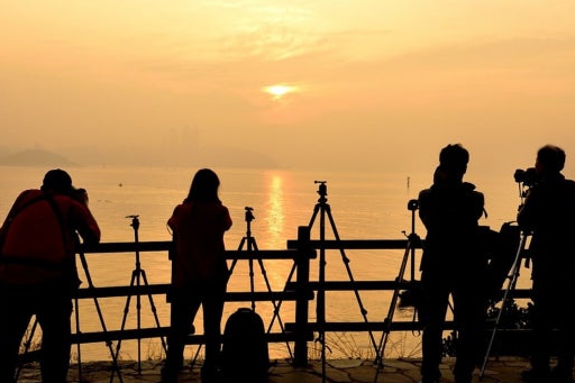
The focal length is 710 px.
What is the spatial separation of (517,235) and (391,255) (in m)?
62.7

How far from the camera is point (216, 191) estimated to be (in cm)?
649

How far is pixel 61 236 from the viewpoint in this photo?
19.0ft

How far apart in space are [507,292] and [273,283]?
1843 inches

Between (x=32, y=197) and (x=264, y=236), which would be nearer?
(x=32, y=197)

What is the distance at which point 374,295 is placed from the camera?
169ft

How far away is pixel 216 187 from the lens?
256 inches

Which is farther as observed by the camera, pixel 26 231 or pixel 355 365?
pixel 355 365

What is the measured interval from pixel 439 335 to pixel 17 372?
4.03m

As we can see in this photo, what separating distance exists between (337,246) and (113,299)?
129 ft

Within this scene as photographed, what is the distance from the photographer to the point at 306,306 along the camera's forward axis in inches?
310

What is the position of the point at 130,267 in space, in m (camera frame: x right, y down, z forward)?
(-12.56, 6.14, 56.78)

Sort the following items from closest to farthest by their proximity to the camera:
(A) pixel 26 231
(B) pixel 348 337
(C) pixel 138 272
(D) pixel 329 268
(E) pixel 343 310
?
(A) pixel 26 231 → (C) pixel 138 272 → (B) pixel 348 337 → (E) pixel 343 310 → (D) pixel 329 268

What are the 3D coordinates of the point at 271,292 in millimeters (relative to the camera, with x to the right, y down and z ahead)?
(-173, 1078, 7545)

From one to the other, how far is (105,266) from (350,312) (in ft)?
76.4

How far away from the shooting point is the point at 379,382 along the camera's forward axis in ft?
23.9

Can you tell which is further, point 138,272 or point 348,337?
point 348,337

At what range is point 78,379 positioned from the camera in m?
7.42

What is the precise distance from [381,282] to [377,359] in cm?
105

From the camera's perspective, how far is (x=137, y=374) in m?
7.56

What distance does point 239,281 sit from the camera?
178ft

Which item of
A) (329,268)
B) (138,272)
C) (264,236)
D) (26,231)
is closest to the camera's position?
(26,231)

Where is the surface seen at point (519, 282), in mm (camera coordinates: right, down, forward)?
(17148, 6743, 52580)
